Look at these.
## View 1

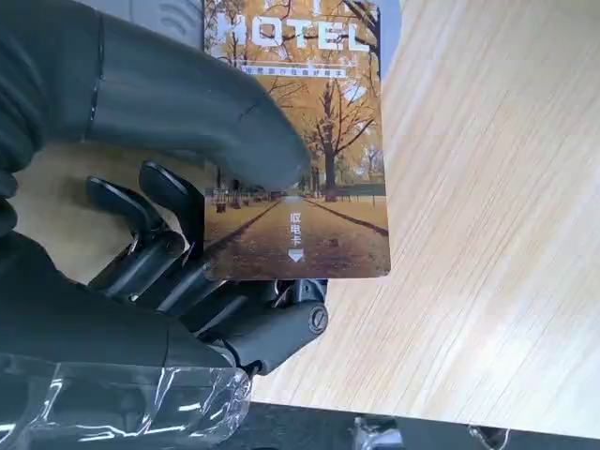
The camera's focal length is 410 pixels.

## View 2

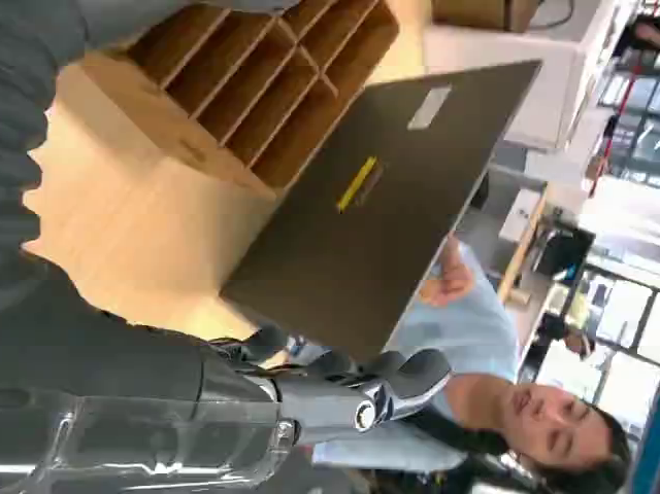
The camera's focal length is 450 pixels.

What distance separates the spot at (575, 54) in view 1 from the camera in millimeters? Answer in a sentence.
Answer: It's about 173 millimetres away.
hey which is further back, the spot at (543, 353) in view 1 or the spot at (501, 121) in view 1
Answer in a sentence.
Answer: My answer is the spot at (543, 353) in view 1.
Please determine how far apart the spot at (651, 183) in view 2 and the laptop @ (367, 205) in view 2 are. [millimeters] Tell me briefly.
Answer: Just about 4331 millimetres.
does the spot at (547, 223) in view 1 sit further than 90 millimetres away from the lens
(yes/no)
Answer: yes
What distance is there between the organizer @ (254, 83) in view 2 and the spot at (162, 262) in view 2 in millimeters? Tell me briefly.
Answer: Best guess: 211 millimetres.
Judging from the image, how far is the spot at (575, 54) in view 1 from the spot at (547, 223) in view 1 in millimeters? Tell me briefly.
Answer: approx 80 millimetres
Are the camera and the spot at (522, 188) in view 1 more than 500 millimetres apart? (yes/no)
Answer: no
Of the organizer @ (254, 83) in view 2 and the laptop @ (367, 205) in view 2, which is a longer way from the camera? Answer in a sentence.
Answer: I think the laptop.
